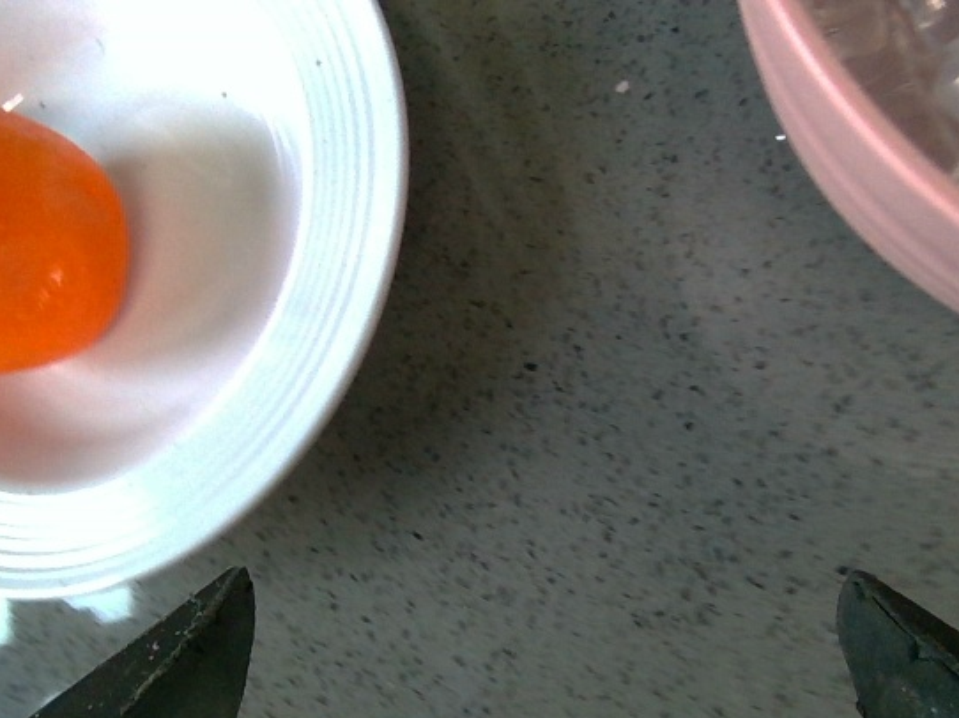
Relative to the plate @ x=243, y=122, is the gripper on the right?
Yes.
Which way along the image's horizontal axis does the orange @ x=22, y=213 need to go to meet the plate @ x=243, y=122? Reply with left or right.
Right.
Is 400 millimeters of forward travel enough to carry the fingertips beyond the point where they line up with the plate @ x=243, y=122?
Yes.
